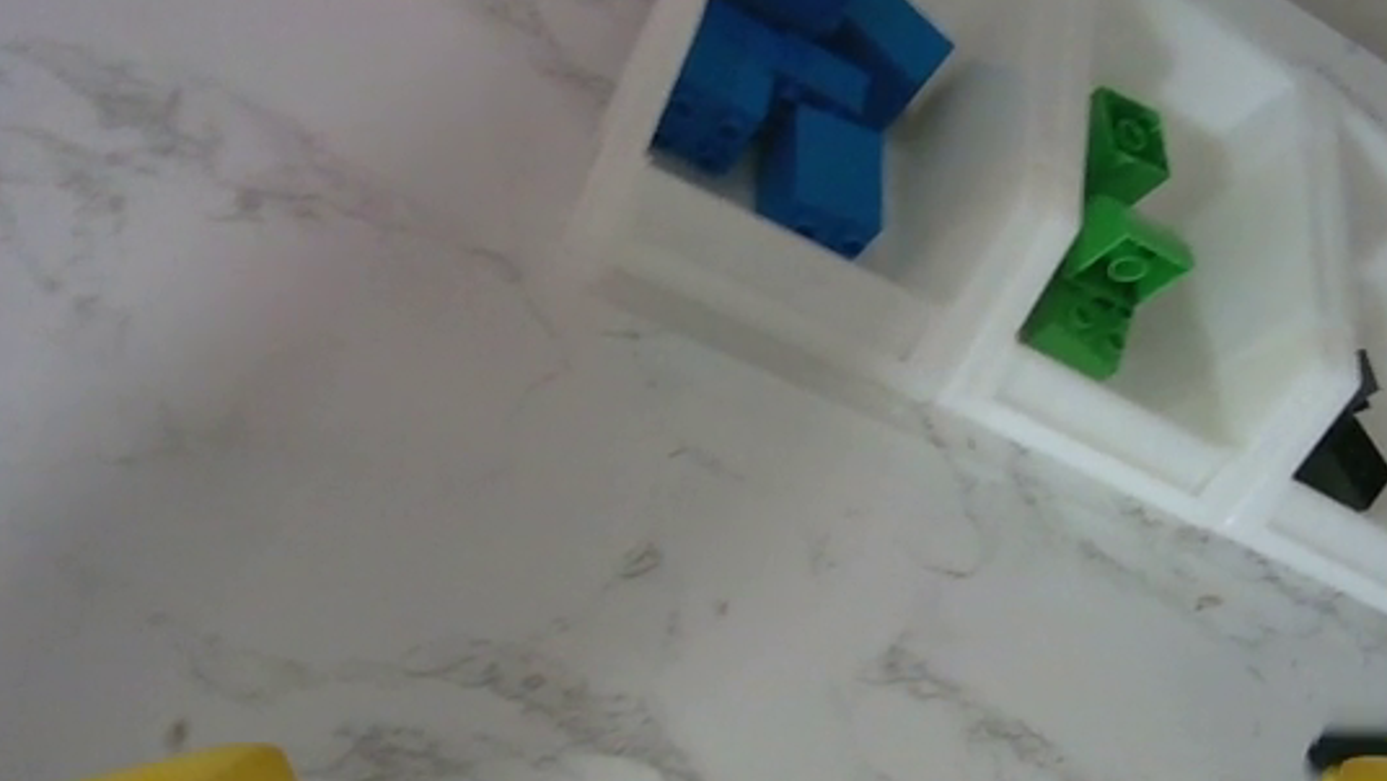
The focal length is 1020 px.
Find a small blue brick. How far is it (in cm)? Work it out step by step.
Location: (720, 99)
Edge pixels: (688, 162), (747, 44)
Span in the image = sqrt((747 - 688)**2 + (162 - 44)**2) = 132 px
Real span ~ 4.1 cm
Distance from the camera = focal length * real span / span in the image = 1020 * 4.1 / 132 = 31.7 cm
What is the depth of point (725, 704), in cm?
28.1
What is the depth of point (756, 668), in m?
0.290
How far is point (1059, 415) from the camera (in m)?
0.326
